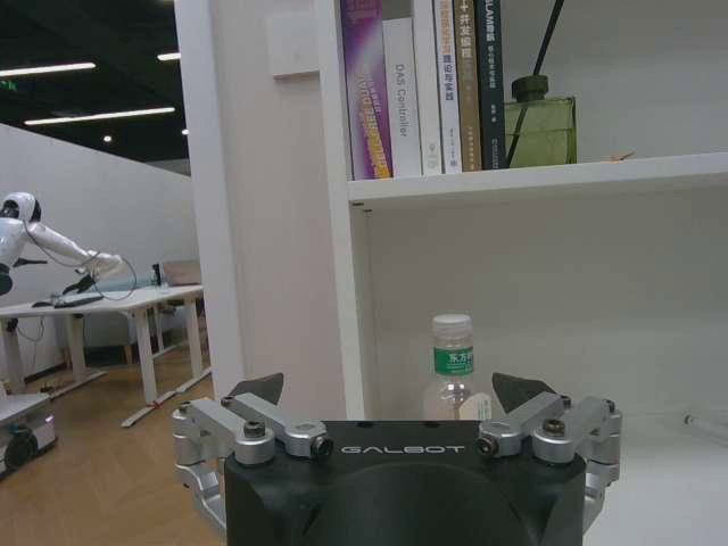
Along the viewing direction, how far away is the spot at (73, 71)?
610.4cm.

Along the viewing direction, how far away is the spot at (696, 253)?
63.5cm.

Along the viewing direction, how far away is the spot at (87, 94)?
622.2cm.

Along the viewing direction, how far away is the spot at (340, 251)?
43.0cm.

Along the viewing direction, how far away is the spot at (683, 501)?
46.1cm.

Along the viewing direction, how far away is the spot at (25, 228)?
240.9cm.

